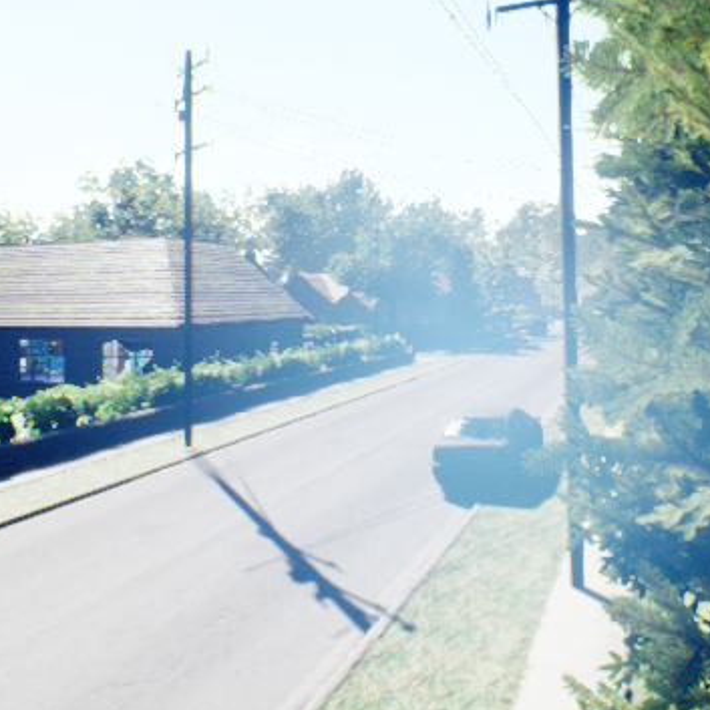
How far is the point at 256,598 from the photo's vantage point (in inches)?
411

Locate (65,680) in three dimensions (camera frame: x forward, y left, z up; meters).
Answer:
(8.62, 3.31, -3.72)

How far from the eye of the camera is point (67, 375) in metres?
31.1

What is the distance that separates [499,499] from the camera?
1404 centimetres

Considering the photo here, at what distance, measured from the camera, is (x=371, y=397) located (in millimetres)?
29759

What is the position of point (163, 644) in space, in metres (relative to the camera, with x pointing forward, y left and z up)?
(9.28, 2.38, -3.65)

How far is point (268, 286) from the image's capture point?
124 ft

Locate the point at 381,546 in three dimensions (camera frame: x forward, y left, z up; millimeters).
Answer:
(12181, -560, -3345)

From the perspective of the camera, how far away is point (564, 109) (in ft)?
30.0

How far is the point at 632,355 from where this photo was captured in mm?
1254

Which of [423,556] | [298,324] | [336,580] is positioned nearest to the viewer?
[336,580]

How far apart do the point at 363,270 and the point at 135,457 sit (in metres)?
46.9

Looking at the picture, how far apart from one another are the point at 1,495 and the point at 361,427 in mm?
10609

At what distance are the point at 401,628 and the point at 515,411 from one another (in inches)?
322

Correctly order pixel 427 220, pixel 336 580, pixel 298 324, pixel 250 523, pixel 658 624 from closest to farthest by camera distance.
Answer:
pixel 658 624 < pixel 336 580 < pixel 250 523 < pixel 298 324 < pixel 427 220

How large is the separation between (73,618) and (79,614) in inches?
4.4

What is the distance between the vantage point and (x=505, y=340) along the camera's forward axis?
6221 centimetres

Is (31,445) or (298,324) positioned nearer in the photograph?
(31,445)

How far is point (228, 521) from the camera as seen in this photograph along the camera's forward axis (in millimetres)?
13881

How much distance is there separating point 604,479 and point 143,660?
8393mm

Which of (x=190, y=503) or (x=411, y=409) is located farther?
(x=411, y=409)

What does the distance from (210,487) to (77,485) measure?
315cm

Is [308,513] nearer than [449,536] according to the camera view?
No
